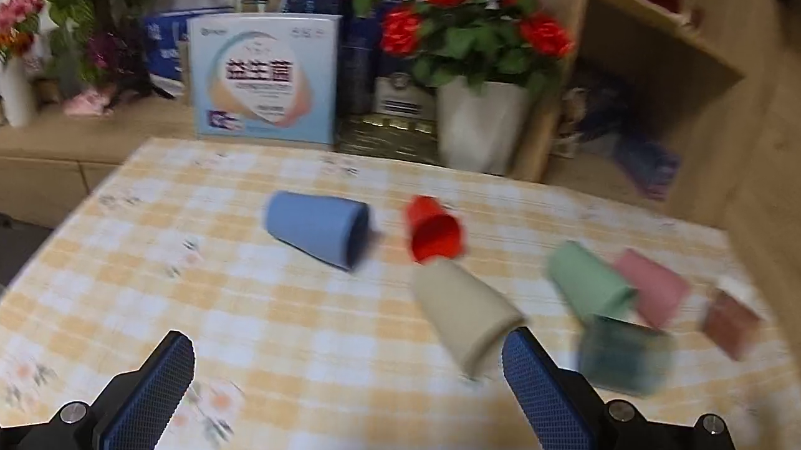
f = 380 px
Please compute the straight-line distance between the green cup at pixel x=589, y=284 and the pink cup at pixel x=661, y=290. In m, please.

0.115 m

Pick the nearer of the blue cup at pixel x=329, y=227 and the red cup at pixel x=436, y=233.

the blue cup

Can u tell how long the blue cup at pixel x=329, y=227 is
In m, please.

0.117 m

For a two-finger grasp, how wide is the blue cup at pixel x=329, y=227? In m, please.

0.062 m

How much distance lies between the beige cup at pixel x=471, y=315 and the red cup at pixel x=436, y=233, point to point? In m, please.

0.150 m

